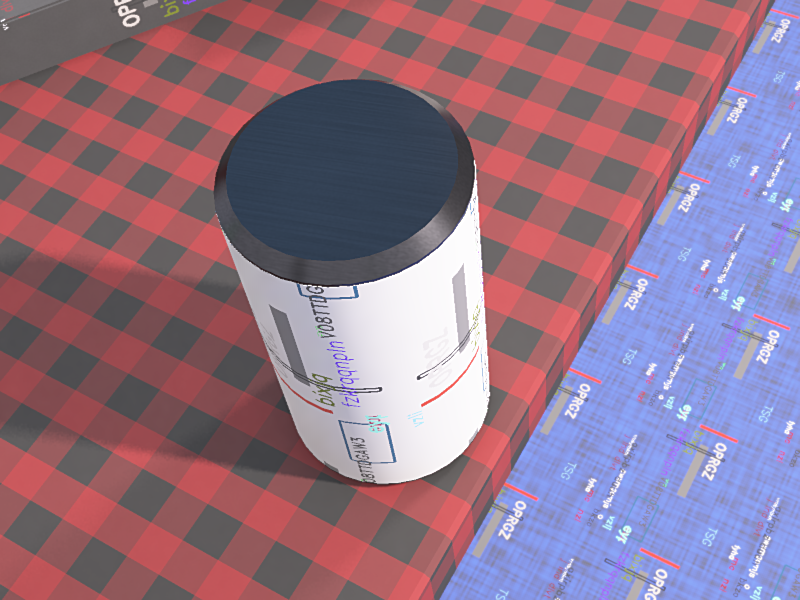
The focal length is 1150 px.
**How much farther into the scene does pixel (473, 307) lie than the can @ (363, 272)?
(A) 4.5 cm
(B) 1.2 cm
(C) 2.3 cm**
(A) 4.5 cm

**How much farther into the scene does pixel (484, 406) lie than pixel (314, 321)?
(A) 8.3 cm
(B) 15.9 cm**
(A) 8.3 cm

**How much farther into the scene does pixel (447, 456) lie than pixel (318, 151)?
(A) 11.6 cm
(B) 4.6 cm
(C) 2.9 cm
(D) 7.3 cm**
(D) 7.3 cm

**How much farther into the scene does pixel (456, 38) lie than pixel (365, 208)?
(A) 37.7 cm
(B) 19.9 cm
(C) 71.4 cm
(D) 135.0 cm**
(B) 19.9 cm

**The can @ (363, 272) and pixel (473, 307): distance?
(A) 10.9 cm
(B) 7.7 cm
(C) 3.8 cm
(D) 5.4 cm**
(D) 5.4 cm

